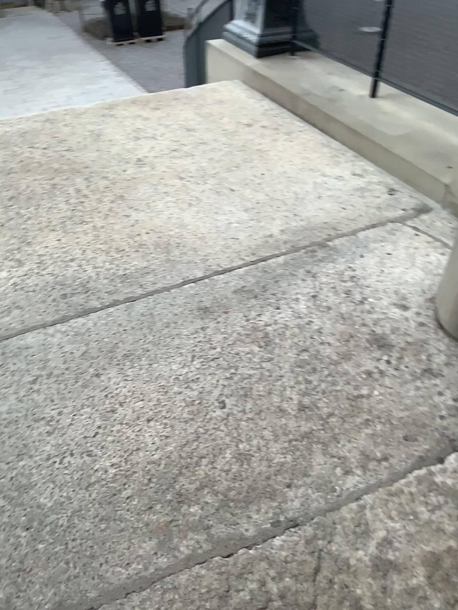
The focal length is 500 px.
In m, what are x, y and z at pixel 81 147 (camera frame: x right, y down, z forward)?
(-0.97, -1.00, 3.34)

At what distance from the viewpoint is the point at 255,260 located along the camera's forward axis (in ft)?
7.66

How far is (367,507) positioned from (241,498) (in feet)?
1.17

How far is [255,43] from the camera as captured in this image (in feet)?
13.9

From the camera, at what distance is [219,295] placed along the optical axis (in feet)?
7.02

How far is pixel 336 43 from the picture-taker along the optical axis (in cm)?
378

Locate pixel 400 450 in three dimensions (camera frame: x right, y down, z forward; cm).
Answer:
(53, 47, 156)

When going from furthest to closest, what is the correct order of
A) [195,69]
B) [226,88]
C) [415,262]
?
[195,69] > [226,88] > [415,262]

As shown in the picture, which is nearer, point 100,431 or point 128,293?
point 100,431

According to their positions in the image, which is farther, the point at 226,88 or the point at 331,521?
the point at 226,88

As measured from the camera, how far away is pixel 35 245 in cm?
245

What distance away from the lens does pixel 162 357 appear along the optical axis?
73.5 inches

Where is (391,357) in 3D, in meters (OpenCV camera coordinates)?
(0.60, 0.22, 1.86)

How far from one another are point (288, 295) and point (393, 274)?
0.50m

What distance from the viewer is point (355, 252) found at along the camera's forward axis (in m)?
2.37

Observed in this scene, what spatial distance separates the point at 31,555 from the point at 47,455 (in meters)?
0.30

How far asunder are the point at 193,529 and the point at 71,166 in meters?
2.43

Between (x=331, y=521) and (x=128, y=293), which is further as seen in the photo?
(x=128, y=293)

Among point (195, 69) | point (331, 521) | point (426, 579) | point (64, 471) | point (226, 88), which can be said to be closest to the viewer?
point (426, 579)

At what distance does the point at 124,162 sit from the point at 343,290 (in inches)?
68.1

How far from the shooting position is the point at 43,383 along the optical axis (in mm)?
1777

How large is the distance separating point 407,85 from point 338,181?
0.87 m

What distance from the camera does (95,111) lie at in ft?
12.7
